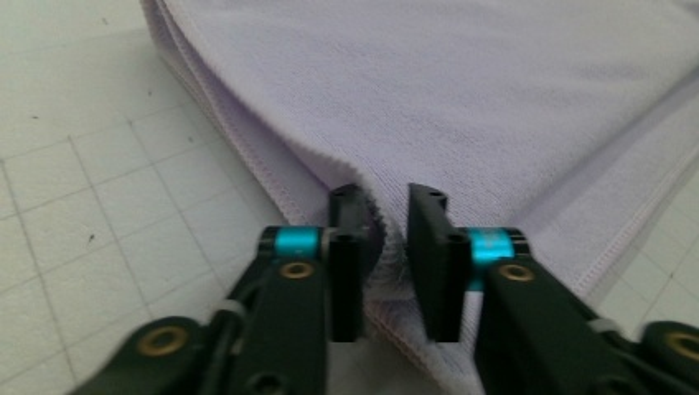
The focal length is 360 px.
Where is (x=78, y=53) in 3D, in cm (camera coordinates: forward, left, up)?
(15.1, 11.5, 6.1)

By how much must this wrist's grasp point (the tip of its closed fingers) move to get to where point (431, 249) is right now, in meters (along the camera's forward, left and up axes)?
(-0.034, -0.008, -0.005)

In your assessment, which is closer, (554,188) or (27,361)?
(27,361)

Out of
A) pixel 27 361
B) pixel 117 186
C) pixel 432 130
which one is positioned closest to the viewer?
pixel 27 361

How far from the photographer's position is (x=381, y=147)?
0.416 feet

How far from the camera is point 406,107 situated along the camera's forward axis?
0.490ft

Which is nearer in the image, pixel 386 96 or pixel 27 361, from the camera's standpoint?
pixel 27 361

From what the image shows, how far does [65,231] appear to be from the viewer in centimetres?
10.7

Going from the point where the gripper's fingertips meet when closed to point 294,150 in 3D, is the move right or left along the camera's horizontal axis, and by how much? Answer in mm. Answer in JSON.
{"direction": "left", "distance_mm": 28}

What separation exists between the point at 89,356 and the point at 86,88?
0.105 metres

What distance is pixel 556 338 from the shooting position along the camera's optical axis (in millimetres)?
54

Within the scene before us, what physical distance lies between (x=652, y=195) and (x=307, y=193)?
0.156 metres

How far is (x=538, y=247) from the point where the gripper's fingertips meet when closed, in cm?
5.3

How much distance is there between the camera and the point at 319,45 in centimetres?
16.3

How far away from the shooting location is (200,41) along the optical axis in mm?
128

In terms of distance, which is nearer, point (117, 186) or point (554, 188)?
point (117, 186)

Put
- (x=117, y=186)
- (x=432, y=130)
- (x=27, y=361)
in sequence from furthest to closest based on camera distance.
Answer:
(x=432, y=130), (x=117, y=186), (x=27, y=361)

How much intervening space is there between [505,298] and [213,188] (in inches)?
3.90

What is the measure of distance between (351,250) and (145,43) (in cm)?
15.3

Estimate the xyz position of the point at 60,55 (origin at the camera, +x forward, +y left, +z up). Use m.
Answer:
(0.149, 0.121, 0.059)

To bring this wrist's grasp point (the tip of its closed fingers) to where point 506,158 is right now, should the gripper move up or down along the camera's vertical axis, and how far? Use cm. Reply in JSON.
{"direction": "up", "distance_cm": 2.1}

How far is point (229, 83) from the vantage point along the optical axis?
12.2cm

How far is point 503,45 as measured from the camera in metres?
0.191

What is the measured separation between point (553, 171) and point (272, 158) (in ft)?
0.354

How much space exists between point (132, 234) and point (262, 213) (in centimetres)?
4.1

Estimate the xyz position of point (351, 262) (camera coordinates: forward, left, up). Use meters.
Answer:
(0.072, -0.001, -0.013)

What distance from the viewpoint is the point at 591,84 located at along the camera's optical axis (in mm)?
185
